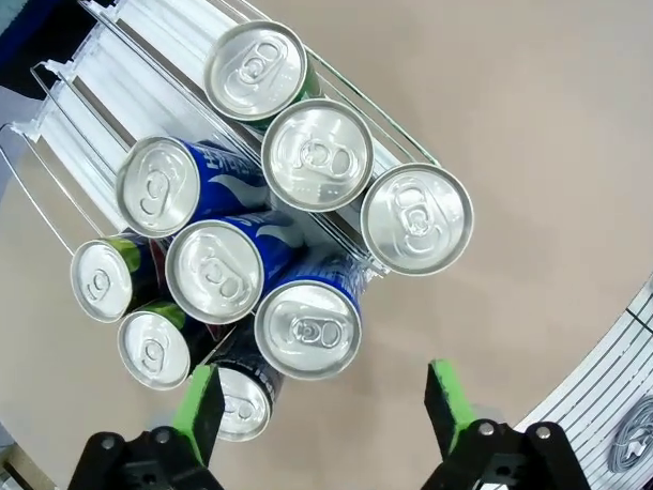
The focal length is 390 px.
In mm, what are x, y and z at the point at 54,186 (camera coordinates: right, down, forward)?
(-291, -63, 336)

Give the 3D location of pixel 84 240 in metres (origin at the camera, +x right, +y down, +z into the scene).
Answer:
(-0.248, -0.006, 0.341)

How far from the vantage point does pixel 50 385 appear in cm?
37.6

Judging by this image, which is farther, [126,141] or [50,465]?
[50,465]

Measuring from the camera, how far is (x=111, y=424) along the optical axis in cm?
37.3

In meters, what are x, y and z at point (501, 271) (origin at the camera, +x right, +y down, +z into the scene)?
(0.152, 0.022, 0.310)

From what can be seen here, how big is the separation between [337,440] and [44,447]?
44.2 centimetres

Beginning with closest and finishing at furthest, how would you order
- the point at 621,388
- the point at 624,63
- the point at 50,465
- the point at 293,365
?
the point at 293,365 < the point at 624,63 < the point at 50,465 < the point at 621,388

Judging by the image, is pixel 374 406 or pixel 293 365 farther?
pixel 374 406

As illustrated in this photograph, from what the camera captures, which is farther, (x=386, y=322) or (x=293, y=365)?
(x=386, y=322)

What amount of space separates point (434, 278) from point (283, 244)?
0.150 metres

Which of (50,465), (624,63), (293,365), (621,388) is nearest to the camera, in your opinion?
(293,365)

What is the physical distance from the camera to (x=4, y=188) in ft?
1.131

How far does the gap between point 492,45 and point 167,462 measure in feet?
1.169

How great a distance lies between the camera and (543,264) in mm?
306

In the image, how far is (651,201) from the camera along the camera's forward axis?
0.285m

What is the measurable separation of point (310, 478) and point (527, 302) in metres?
0.283

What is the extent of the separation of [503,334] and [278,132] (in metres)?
0.269

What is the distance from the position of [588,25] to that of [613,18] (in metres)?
0.043

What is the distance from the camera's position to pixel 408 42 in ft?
0.947

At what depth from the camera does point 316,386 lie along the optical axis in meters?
0.340

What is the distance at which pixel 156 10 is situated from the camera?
29.6cm

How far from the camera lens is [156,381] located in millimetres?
215
